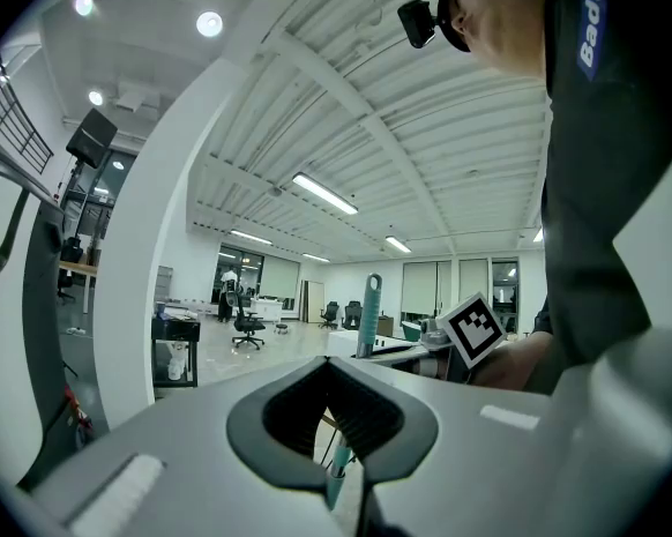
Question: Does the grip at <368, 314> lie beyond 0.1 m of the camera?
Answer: Yes

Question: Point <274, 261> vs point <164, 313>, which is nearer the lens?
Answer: Going with point <164, 313>.

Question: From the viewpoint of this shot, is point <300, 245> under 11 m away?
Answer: Yes

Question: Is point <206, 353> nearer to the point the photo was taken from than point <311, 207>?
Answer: Yes

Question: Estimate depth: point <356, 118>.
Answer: Estimated at 1.27 m.

